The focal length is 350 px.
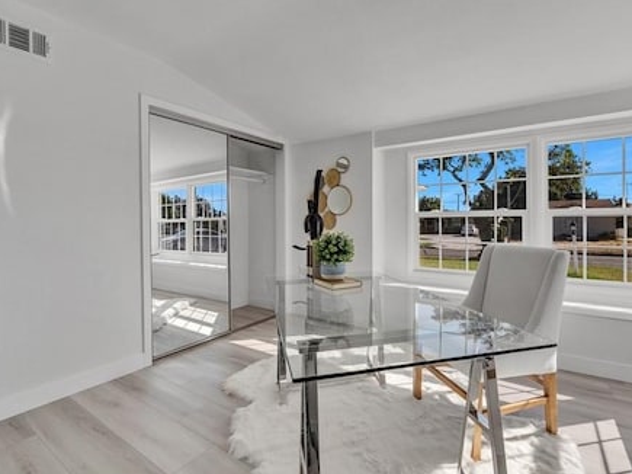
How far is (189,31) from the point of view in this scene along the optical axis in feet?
8.30

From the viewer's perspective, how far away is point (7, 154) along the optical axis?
2.22 metres

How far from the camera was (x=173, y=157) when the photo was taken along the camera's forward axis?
3175 mm

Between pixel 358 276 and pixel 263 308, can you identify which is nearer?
pixel 358 276

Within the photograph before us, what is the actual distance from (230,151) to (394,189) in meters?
1.82

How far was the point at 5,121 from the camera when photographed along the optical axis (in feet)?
7.26

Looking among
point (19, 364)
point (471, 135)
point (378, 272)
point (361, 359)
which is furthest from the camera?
point (378, 272)

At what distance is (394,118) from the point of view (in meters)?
3.38

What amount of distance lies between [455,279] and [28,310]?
3402 mm

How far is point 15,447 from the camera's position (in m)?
1.92

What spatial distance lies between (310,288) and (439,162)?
2249 millimetres

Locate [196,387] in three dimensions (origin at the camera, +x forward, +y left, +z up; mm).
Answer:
(2504, 803, -1031)

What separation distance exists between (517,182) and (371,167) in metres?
1.46

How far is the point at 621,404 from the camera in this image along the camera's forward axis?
2029 millimetres

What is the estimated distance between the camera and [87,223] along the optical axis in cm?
258

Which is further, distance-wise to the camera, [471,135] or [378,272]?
[378,272]

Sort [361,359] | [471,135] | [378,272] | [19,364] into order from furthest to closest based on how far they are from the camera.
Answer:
[378,272]
[471,135]
[19,364]
[361,359]

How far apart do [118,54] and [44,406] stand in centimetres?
245

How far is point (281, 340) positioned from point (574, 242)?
2.81 m

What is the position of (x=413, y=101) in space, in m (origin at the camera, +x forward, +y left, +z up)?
(3.02, -0.89, 1.23)

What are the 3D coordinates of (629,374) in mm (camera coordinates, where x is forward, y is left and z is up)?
(2300, -2218, -965)

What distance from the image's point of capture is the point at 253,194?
14.4 feet

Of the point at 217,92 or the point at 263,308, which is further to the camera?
the point at 263,308
